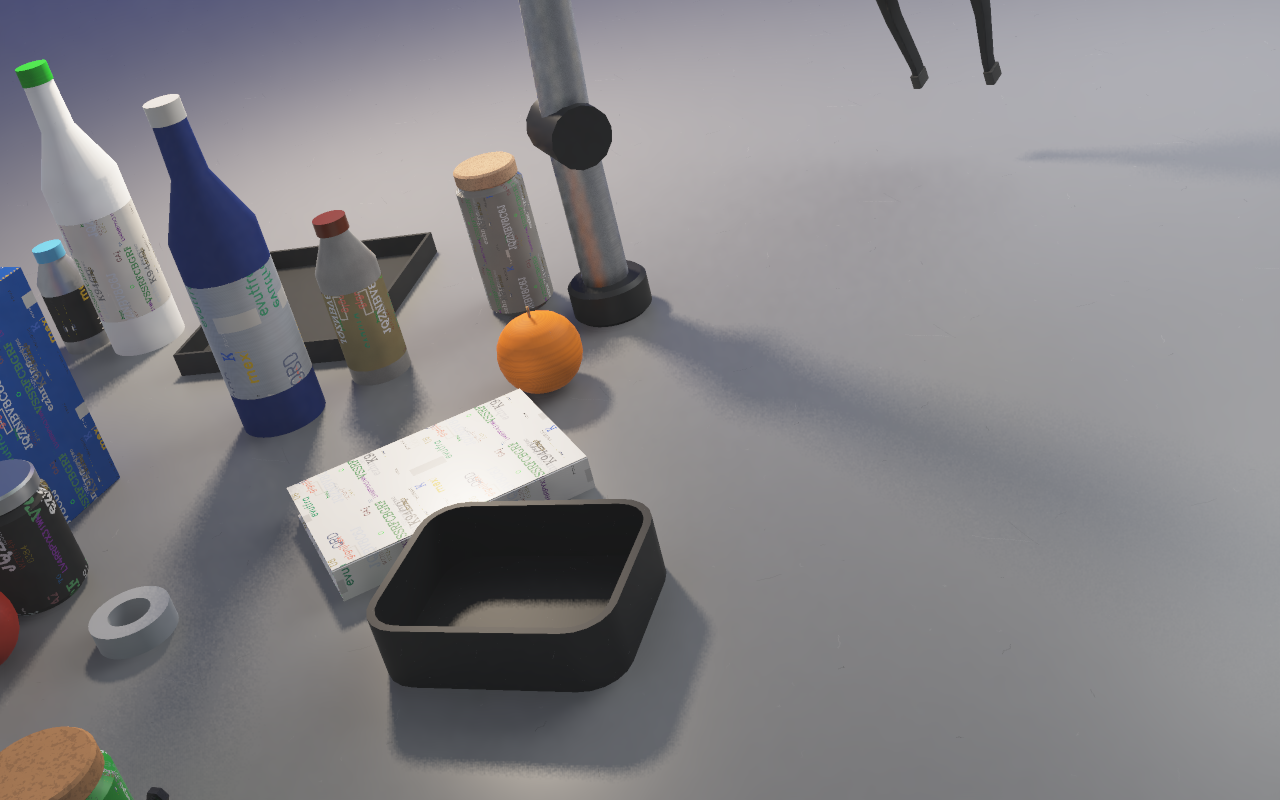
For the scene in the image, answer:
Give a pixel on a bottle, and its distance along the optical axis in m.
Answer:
(358, 303), 1.294 m

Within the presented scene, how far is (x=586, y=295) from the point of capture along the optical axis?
132.2 centimetres

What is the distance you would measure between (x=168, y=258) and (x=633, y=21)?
31.83 inches

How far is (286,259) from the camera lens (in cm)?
161.4

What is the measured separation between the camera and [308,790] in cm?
88.8

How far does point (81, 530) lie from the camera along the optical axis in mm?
1222

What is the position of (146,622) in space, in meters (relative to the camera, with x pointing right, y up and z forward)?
(-0.355, -0.160, 1.048)

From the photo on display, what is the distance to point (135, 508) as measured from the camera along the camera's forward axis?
1.23 meters

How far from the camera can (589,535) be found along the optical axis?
1.02m

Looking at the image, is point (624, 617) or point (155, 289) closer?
point (624, 617)

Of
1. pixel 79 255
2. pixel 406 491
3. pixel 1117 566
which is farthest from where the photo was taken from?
pixel 79 255

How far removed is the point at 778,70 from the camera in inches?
72.56

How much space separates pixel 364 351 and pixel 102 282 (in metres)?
0.34

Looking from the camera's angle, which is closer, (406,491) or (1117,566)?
(1117,566)

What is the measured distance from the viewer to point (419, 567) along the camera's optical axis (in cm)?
101.4

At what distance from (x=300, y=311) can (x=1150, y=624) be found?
0.95 metres

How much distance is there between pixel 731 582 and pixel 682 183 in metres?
0.71

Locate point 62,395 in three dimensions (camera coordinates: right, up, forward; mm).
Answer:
(-485, 4, 1226)
